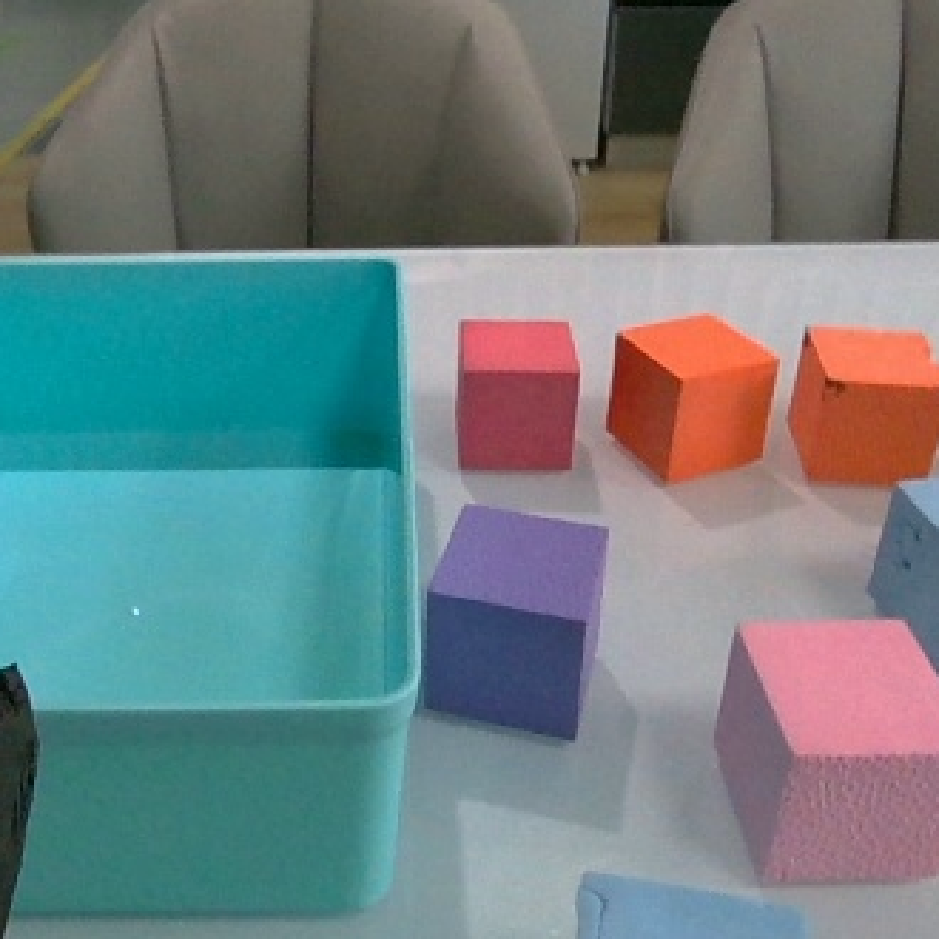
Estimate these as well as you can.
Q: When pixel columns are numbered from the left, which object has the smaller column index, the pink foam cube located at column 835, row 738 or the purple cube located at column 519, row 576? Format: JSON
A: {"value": "the purple cube"}
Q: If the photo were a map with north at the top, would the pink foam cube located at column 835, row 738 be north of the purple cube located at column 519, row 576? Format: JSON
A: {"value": "no"}
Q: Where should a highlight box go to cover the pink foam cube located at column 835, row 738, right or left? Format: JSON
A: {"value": "right"}
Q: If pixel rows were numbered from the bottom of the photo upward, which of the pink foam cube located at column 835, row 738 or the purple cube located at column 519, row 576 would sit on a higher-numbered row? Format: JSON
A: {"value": "the purple cube"}
